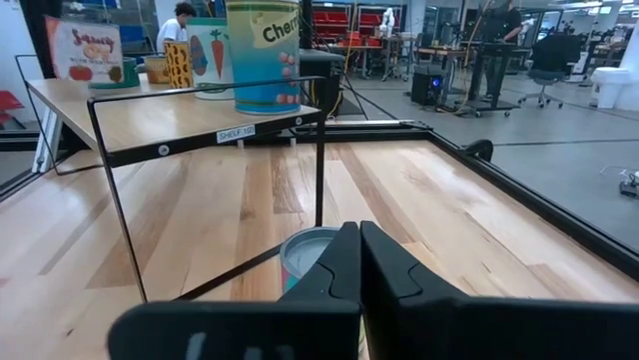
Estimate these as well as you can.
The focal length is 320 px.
> What is the distance between the camera and the point at (53, 174), in meters? Tell me briefly.
Estimated at 0.524 m.
> Can you tell how far the point at (550, 18) is from the camera, in meters? Tell me briefly.
Roughly 4.338 m.
> I need to know which of the point at (60, 187) and the point at (247, 82) is farther from the camera. Answer in a sentence.
The point at (60, 187) is more distant.
> The point at (412, 142) — depth, in meters? Tell me briefly.
Looks like 0.736 m.
> Compute the depth of the point at (69, 210) in camera coordinates. In meters, please. Tell me briefly.
About 0.423 m.
> In three-dimensional space, how far apart are the point at (247, 82) and the point at (53, 174), in meters? Answer in a sentence.
That's roughly 0.447 m.
> What is the distance between the camera and the point at (515, 172), in meters? Tell me briefly.
2.818 m or so.
